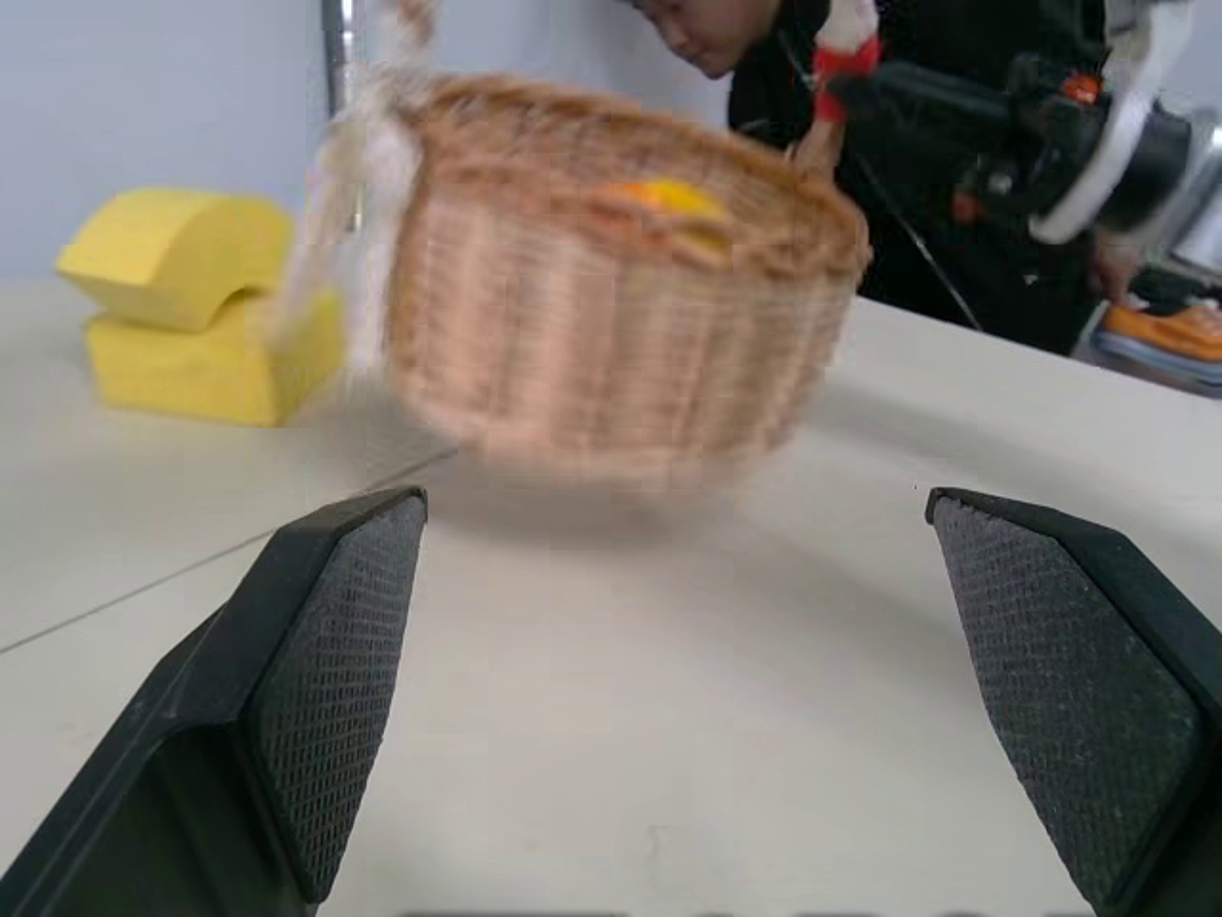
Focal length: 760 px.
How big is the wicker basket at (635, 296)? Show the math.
True span: about 16.7 cm
Endpoints: (393, 250), (837, 336)
Apparent span = sqrt((837 - 393)^2 + (336 - 250)^2) = 452 px
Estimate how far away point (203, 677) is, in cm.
6.0
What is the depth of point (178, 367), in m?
0.393
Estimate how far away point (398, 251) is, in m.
0.252
